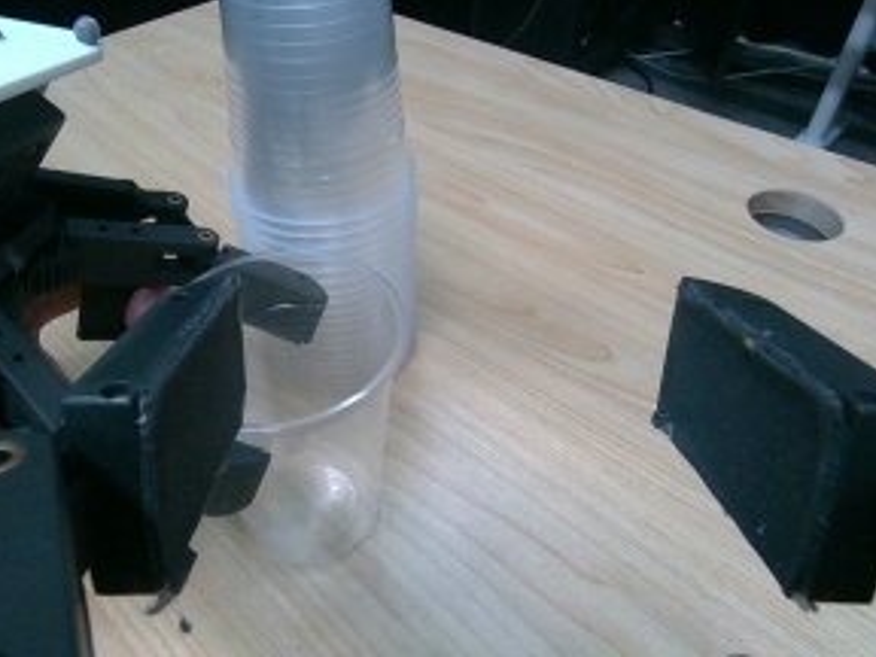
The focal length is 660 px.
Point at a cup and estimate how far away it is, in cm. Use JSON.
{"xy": [320, 521], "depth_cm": 20.6}
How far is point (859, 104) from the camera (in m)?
1.712
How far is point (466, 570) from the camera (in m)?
0.227
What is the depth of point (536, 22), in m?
1.628
